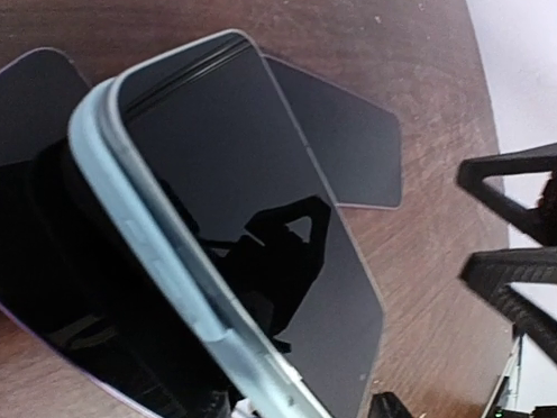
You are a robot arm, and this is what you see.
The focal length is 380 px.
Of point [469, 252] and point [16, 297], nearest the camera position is point [16, 297].
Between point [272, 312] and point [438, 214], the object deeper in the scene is point [438, 214].
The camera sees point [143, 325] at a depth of 11.9 cm.
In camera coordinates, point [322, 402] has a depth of 11.7 cm.
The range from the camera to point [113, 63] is 13.4 cm.
